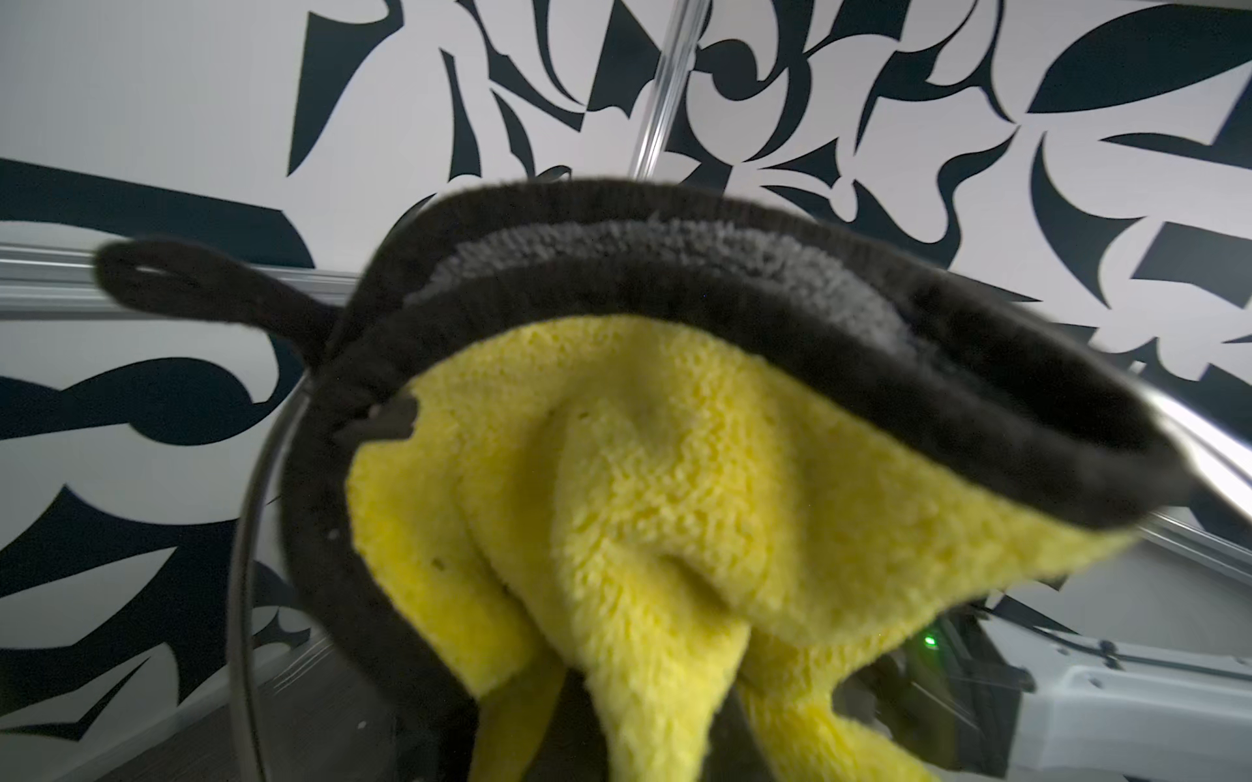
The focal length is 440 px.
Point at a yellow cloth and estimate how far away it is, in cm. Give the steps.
Pixel: (628, 506)
Edges: (356, 548), (1115, 548)
Apparent size = 1115 - 356 = 759 px
Real size ~ 10.8 cm
Depth = focal length * real size / apparent size = 440 * 10.8 / 759 = 6.3 cm
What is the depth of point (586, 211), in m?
0.067
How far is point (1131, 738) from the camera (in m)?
0.222
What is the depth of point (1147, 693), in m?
0.227
